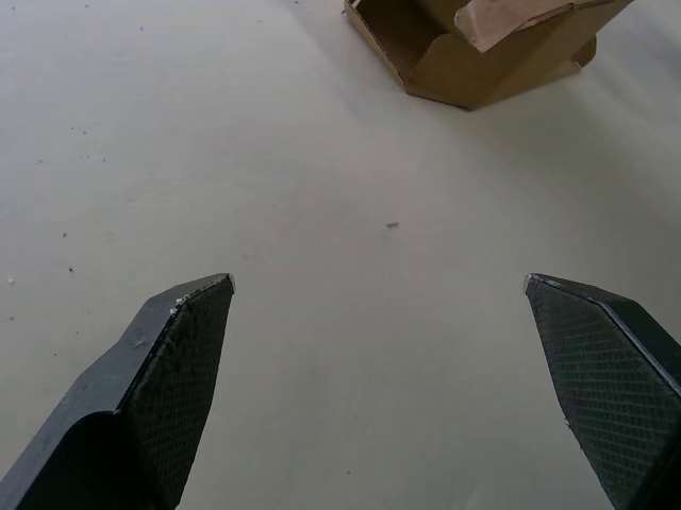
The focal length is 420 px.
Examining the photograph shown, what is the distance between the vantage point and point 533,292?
0.099m

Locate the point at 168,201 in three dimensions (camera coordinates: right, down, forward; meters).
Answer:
(-0.069, -0.021, 0.168)

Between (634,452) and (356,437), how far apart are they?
0.302 ft

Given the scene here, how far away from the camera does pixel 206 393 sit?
0.081 m

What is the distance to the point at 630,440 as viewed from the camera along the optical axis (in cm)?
6.4

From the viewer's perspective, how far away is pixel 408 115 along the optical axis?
0.756 feet

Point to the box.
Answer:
(479, 48)

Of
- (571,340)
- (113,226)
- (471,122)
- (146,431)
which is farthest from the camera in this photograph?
(471,122)

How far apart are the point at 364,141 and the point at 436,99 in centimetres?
6.6

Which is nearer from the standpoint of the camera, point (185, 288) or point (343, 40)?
point (185, 288)

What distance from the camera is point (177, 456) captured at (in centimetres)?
6.8

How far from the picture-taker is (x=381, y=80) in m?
0.238

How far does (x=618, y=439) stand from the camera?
0.067m

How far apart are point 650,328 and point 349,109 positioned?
18.6cm

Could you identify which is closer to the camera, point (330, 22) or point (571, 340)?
point (571, 340)

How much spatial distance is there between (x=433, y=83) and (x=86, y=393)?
0.760 feet

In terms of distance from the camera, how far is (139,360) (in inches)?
2.43

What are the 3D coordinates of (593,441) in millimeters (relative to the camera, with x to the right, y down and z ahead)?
(46, 34, 75)
